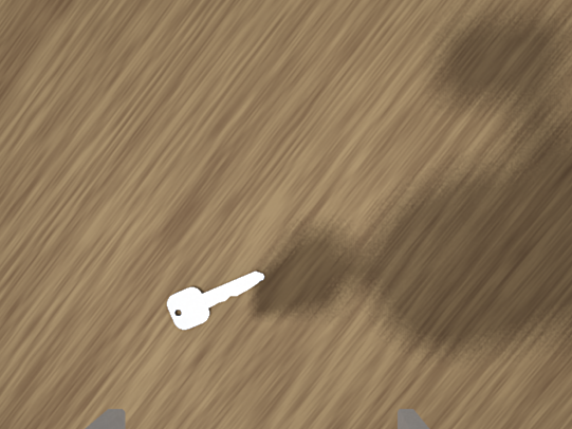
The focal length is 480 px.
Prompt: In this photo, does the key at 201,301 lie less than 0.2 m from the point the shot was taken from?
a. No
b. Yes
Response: a. No

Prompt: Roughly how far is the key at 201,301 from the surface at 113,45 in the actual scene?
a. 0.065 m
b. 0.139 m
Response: b. 0.139 m

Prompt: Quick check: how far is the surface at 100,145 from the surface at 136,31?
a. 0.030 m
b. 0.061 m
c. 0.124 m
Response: b. 0.061 m

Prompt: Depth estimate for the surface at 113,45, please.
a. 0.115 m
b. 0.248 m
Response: b. 0.248 m

